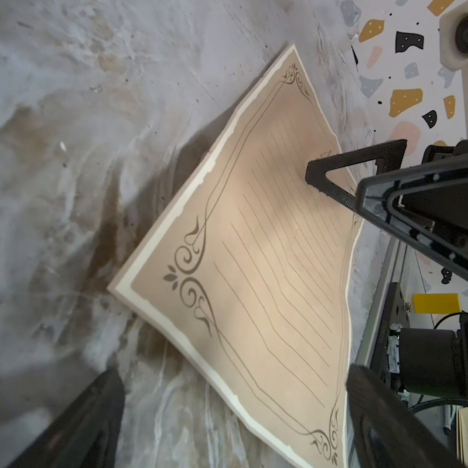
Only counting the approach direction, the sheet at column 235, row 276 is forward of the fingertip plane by 6.6 cm.
